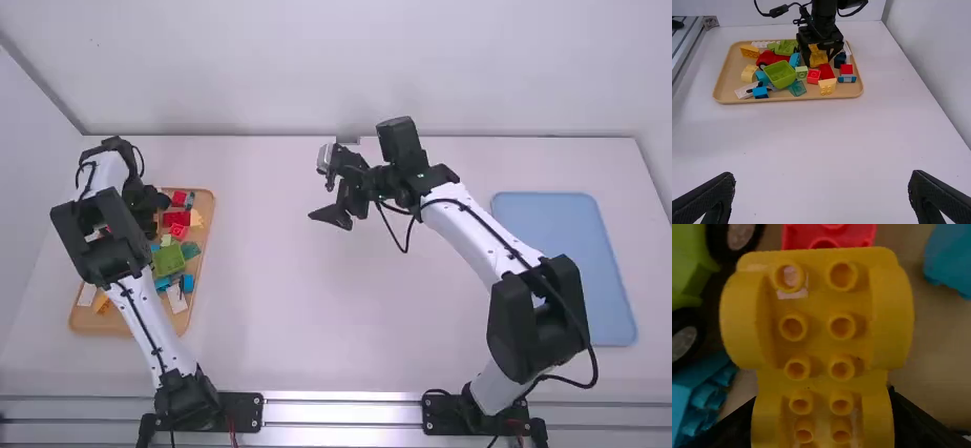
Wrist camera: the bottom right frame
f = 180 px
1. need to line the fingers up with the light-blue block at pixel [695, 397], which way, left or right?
left
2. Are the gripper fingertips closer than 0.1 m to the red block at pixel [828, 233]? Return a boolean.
true
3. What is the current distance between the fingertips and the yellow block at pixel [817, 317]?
approx. 54 mm
